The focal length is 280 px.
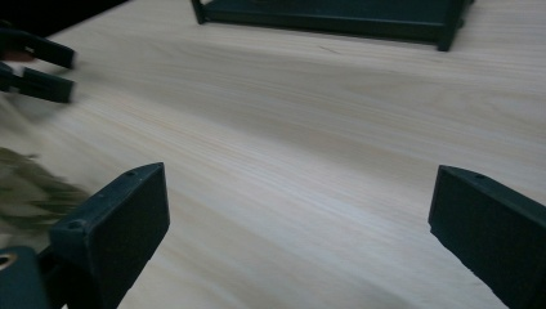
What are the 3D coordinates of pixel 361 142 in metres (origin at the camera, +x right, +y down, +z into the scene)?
(0.055, -0.007, 0.174)

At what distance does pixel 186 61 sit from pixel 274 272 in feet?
0.820

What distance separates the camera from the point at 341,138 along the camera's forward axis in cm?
17.9

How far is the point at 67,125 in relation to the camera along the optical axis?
24.6cm

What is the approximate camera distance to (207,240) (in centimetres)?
14.3

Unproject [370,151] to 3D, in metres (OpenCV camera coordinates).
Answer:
(0.058, -0.002, 0.167)

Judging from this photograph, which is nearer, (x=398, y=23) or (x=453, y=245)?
(x=453, y=245)

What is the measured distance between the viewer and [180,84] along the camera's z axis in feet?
0.869

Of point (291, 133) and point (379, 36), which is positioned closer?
point (291, 133)

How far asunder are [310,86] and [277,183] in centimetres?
9.9

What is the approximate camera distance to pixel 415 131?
0.564 ft

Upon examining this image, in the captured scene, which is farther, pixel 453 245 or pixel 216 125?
pixel 216 125

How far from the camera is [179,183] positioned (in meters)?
0.174

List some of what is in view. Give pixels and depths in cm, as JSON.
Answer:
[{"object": "jar", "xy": [28, 189], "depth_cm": 14.9}]

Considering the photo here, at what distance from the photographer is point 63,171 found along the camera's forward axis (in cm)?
20.1

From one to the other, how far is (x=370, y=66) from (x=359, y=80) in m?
0.023

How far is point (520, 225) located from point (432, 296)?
0.062 m

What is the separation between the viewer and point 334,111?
19.9cm
